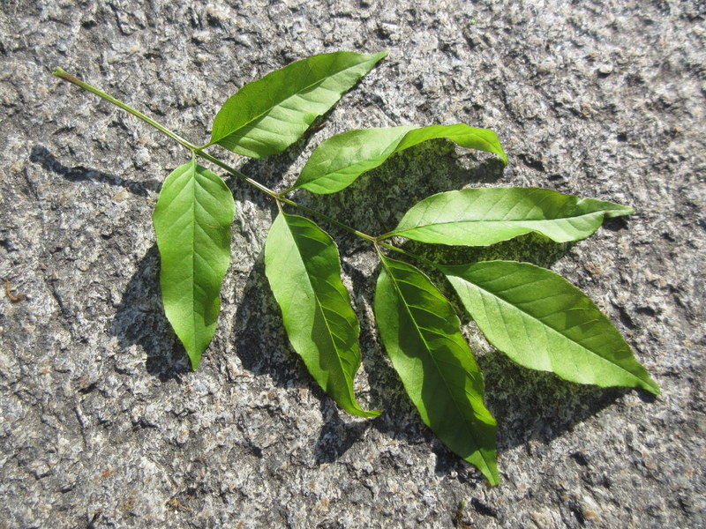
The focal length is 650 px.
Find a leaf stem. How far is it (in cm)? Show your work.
Position in the image: (206, 155)
Edge pixels: (56, 70), (386, 245)
Size in pixels = √((386 - 56)² + (245 - 70)²) = 374 px
Real size ≈ 14.3 cm
Distance = focal length · real size / size in pixels = 650 · 14.3 / 374 = 24.9 cm
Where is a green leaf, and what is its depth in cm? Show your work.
Position in the image: (503, 216)
Edge pixels: (383, 235), (634, 211)
Size in pixels = √((634 - 383)² + (235 - 211)²) = 252 px
Real size ≈ 9.1 cm
Distance = focal length · real size / size in pixels = 650 · 9.1 / 252 = 23.5 cm
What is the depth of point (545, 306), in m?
0.227
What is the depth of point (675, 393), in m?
0.241
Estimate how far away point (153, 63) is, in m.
0.260
